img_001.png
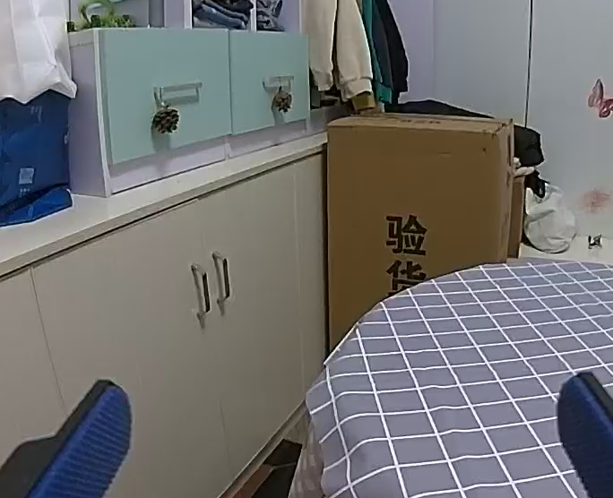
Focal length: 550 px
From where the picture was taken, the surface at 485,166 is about one hundred twenty-four centimetres away.
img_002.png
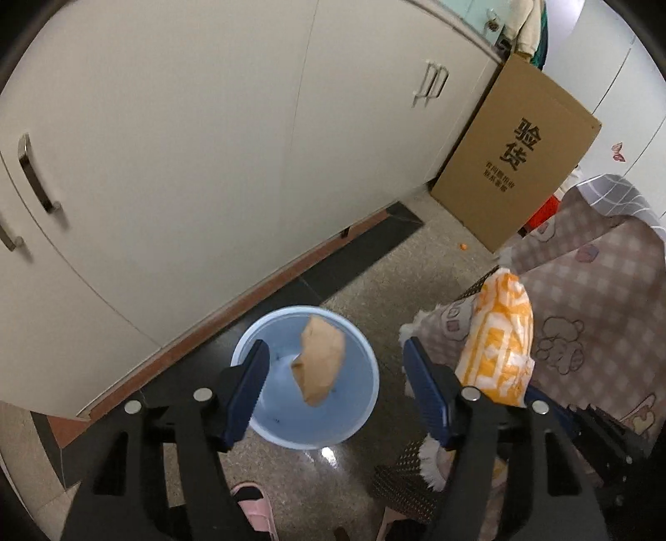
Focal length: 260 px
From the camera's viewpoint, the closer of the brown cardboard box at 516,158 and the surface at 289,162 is the surface at 289,162.
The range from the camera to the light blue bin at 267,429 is thirty-six centimetres.
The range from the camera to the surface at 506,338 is eleven centimetres.
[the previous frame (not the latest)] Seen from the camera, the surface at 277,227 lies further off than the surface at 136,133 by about thirty centimetres.
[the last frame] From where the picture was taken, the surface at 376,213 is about ninety-nine centimetres away.
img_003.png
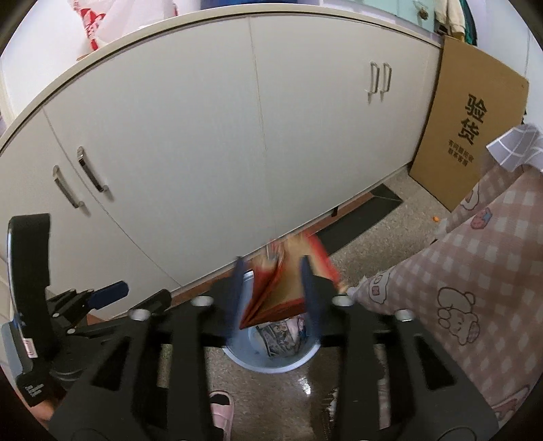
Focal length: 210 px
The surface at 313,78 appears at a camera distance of thirty-nine centimetres.
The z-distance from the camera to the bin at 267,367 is thirty-four centimetres.
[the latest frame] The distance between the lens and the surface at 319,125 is forty-nine centimetres.
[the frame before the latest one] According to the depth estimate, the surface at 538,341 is twenty centimetres from the camera.
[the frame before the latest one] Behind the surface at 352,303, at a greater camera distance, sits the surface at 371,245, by thirteen centimetres.
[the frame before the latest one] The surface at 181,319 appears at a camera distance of forty-nine centimetres.
